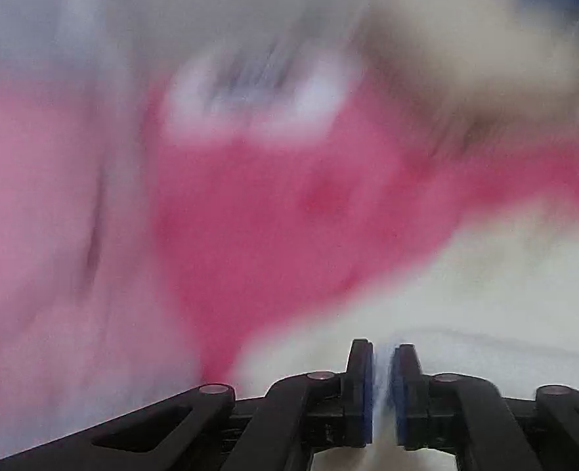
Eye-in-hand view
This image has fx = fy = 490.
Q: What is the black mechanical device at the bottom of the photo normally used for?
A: Gripping and holding things
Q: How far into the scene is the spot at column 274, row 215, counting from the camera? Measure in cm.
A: 41.1
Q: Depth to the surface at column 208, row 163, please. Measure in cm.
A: 46.5
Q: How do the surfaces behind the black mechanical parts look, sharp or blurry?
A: Blurry, with soft smeared patches
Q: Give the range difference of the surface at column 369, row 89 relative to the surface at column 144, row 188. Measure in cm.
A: 25.7
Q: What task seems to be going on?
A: A gripper seems to be handling or sorting soft, cloth-like items.
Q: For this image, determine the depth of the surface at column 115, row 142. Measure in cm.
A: 29.4
